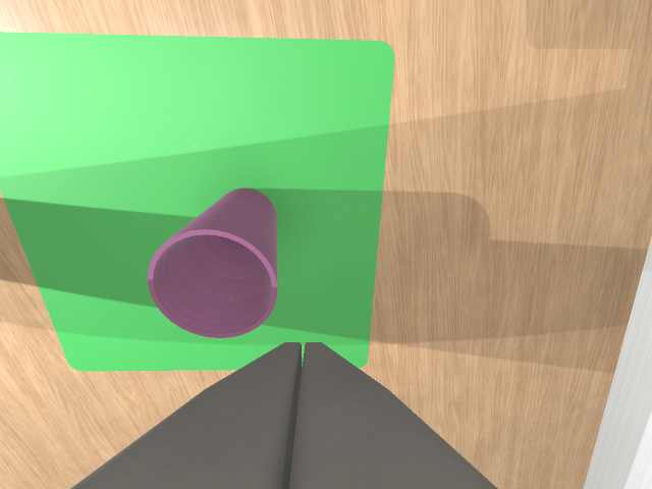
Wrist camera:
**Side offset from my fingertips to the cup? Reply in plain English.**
Best guess: 70mm left.

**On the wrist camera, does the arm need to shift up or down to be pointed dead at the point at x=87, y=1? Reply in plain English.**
Up from the camera's view.

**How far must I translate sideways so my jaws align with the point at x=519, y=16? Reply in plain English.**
It comes to 137mm right.

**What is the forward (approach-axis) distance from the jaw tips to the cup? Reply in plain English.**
Looks like 158mm.

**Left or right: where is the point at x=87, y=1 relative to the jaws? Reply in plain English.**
Should be left.

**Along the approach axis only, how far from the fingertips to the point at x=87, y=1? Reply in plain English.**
I'd say 198mm.

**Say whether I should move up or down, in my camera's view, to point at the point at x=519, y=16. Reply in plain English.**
It has to go up to point at the point at x=519, y=16.

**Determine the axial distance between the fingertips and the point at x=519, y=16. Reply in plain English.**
204mm or so.

